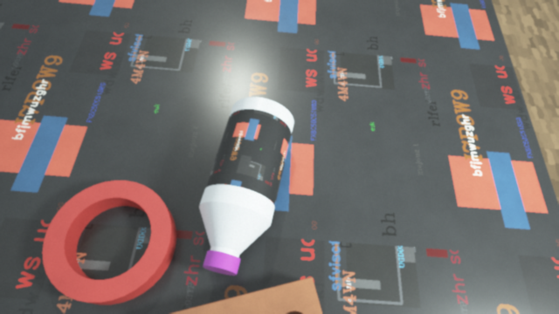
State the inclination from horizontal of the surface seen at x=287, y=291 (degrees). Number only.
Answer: 0
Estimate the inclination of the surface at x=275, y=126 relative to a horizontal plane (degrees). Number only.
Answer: 33
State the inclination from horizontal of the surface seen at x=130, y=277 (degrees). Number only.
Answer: 0
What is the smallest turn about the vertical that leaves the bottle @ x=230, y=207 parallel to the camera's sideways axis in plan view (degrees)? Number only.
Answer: 78
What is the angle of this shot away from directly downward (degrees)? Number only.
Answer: 28
